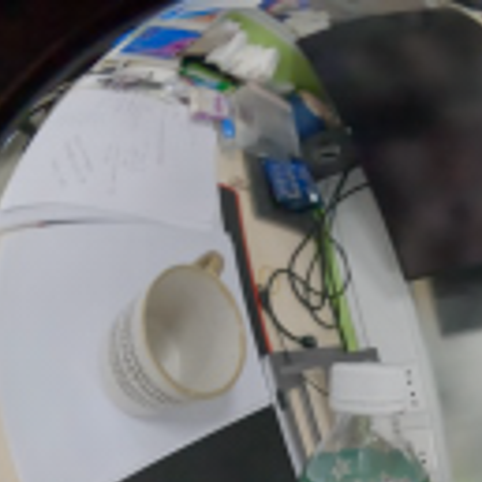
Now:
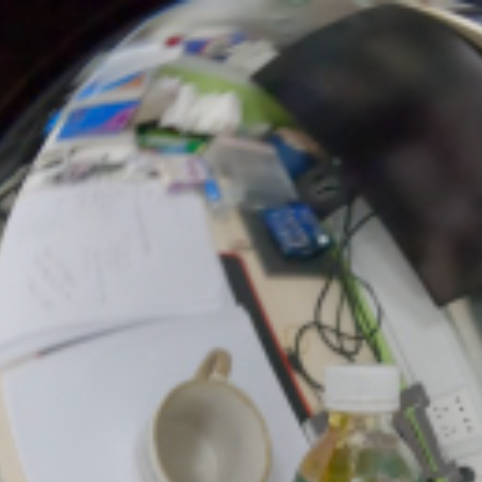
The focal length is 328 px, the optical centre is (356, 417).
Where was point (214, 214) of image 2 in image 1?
[223, 150]
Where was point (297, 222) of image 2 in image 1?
[294, 176]
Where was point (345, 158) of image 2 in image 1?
[354, 130]
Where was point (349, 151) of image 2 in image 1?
[364, 125]
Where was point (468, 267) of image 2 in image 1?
[445, 251]
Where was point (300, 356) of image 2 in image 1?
[270, 296]
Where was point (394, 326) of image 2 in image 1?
[358, 292]
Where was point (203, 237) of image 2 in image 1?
[210, 165]
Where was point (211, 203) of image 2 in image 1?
[223, 139]
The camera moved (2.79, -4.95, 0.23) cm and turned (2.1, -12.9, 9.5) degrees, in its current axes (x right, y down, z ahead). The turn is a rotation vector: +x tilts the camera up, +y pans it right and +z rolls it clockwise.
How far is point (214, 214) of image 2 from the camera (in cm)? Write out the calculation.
Same point in image 1: (223, 150)
Lens distortion: too large to triangulate
Depth ≈ 36.0 cm
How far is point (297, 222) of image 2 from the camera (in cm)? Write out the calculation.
Same point in image 1: (294, 176)
Lens distortion: too large to triangulate
Depth ≈ 43.7 cm
